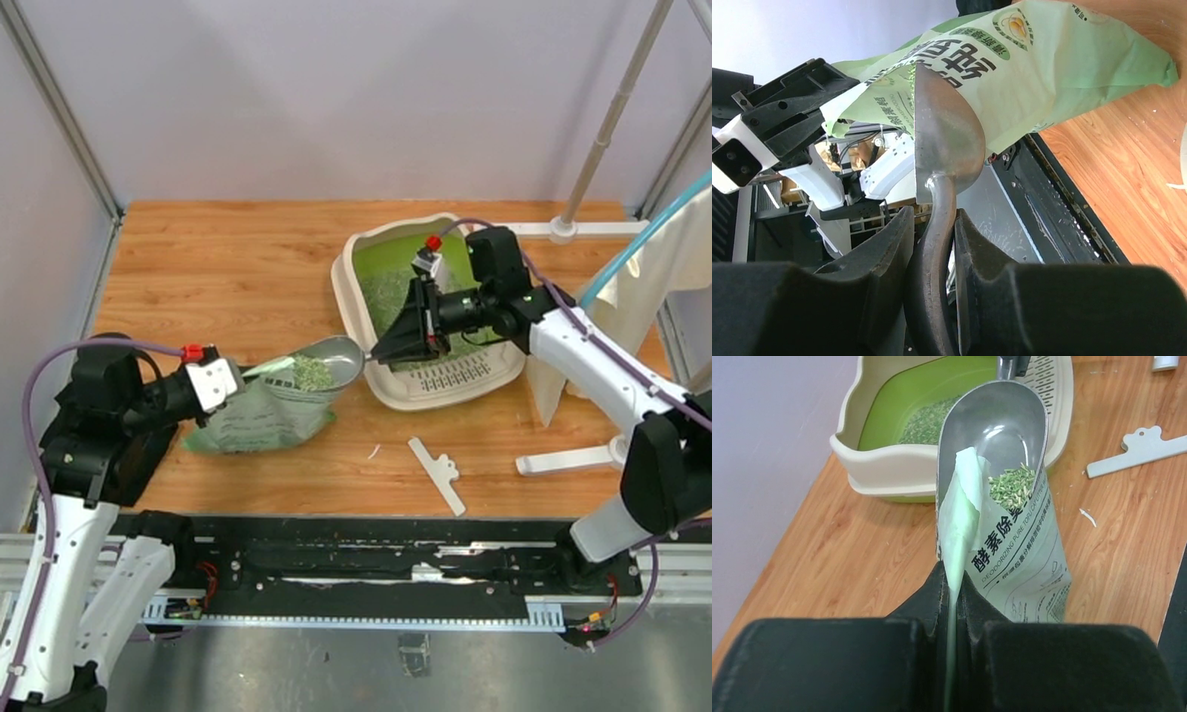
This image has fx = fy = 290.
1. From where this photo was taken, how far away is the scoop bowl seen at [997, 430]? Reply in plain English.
9 inches, roughly.
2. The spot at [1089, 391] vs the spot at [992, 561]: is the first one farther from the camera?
yes
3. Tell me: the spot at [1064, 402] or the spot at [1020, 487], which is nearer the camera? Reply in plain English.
The spot at [1020, 487], by the look of it.
